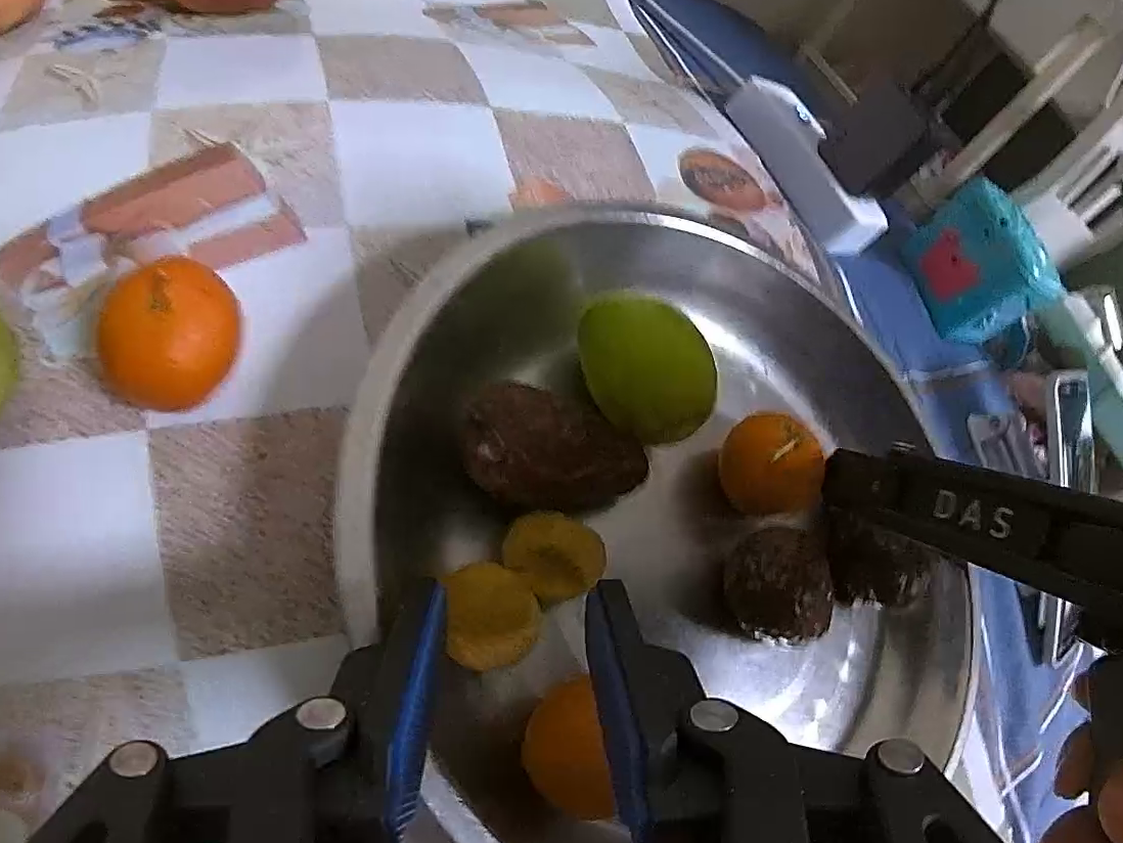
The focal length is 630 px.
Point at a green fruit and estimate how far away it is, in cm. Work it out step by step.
Pixel: (648, 363)
Edge pixels: (624, 294), (673, 441)
Size in pixels = sqrt((673 - 624)^2 + (441 - 294)^2) = 155 px
True size ≈ 4.6 cm
Distance from the camera = focal length * true size / size in pixels = 630 * 4.6 / 155 = 18.7 cm
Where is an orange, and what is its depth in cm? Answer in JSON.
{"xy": [171, 326], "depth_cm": 12.9}
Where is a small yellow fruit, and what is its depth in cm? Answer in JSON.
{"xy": [551, 552], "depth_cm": 15.2}
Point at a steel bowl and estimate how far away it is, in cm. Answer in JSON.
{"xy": [495, 313], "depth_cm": 18.0}
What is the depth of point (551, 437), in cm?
15.8
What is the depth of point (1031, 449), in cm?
28.9
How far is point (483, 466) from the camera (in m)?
0.155
